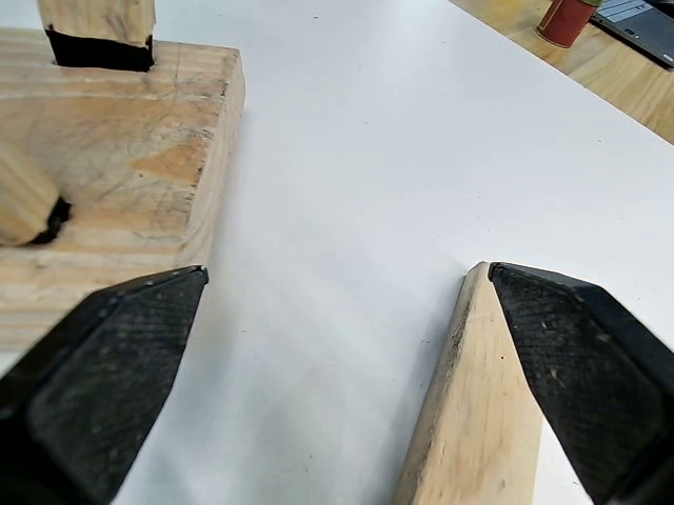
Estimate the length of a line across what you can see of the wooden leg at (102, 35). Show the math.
Actual span ~ 4.3 cm
Opposite edges: (48, 35), (151, 35)
Span in the image = 151 - 48 = 103 px
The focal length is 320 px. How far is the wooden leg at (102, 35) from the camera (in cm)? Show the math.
Depth = focal length * actual span / span in the image = 320 * 4.3 / 103 = 13.4 cm
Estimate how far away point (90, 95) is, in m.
0.142
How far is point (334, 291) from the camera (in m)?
0.146
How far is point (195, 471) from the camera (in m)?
0.102
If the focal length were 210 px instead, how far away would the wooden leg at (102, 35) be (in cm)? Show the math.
Depth = focal length * actual span / span in the image = 210 * 4.3 / 103 = 8.8 cm
